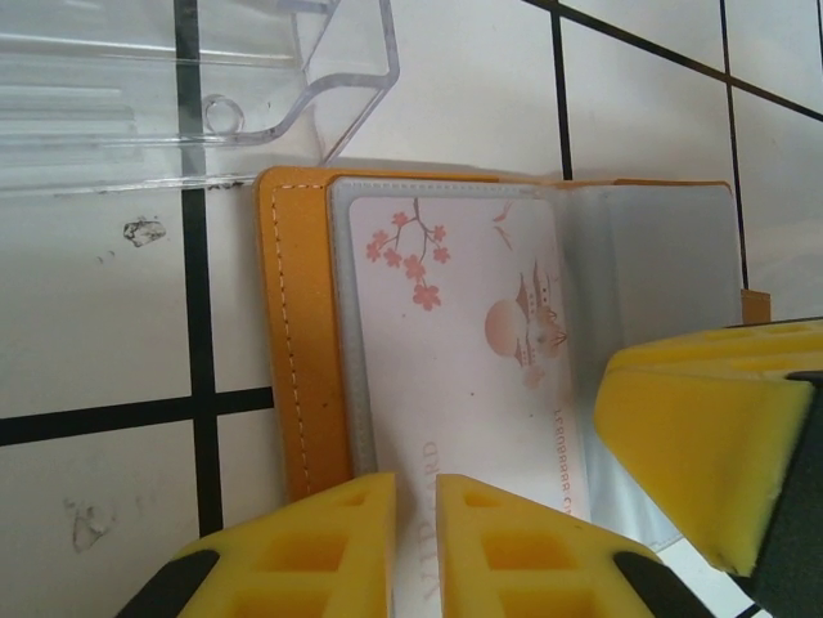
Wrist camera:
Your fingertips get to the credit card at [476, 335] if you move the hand 1.3 cm to the right, 2.1 cm up and 2.5 cm forward.
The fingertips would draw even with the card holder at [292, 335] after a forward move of 1.0 cm.
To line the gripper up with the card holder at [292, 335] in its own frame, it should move 2.2 cm to the left and 2.8 cm up.
